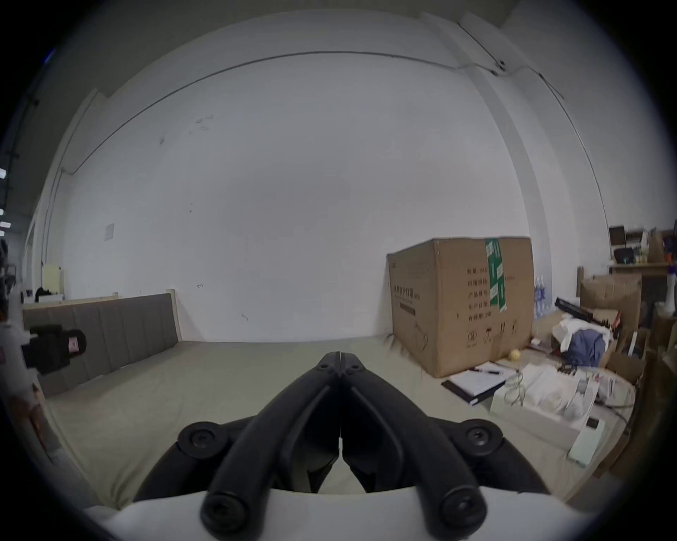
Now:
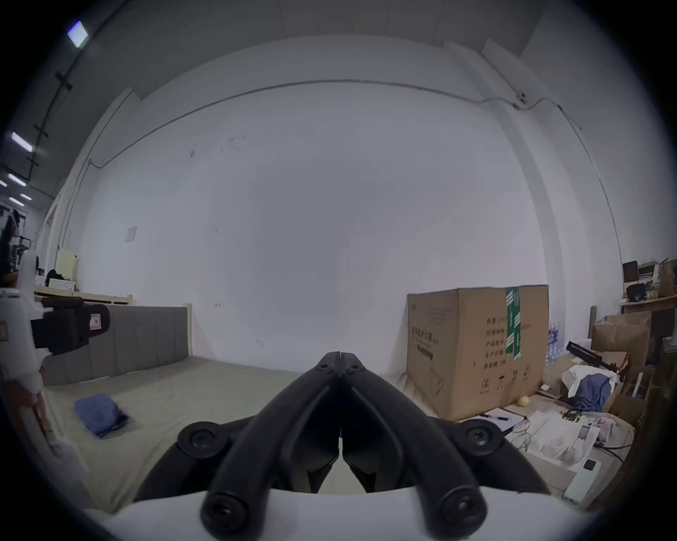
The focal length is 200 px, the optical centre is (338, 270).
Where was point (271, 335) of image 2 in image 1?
[255, 308]
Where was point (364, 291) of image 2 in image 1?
[342, 254]
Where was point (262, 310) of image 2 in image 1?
[243, 284]
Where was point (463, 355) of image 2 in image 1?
[445, 306]
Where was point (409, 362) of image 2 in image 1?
[394, 322]
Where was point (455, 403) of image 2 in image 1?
[443, 358]
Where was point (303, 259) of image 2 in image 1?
[278, 227]
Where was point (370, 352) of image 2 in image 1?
[354, 314]
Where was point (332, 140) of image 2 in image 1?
[300, 108]
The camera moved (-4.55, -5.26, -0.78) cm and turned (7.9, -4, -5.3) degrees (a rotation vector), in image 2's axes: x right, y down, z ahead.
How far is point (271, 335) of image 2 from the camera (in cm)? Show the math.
In image 1: (255, 308)
Lens distortion: small
With the camera's turn undone = (255, 308) rotated by (-7.9, 4, 5.3) degrees = (264, 329)
Shift in x = 264 - 271 = -7 px, too small to triangulate
Depth by eye ~ 118.2 cm
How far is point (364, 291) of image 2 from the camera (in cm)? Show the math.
In image 1: (342, 254)
Lens distortion: small
With the camera's turn undone = (342, 254) rotated by (-7.9, 4, 5.3) degrees = (356, 283)
Shift in x = 356 - 364 = -8 px, too small to triangulate
Depth by eye ~ 121.2 cm
